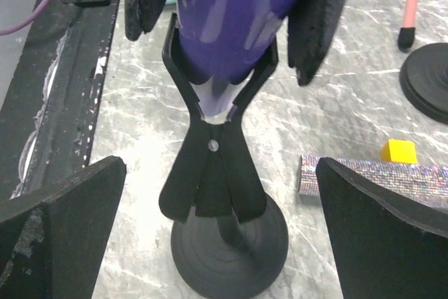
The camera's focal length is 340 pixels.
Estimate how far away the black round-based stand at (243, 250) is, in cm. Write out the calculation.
True size ≈ 10.6 cm
Opposite edges: (175, 264), (288, 242)
Apparent size = √((288 − 175)² + (264 − 242)²) = 115 px
Depth = focal length × true size / apparent size = 340 × 10.6 / 115 = 31.3 cm
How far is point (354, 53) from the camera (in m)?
0.43
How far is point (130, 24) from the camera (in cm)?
7.4
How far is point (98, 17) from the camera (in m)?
0.49
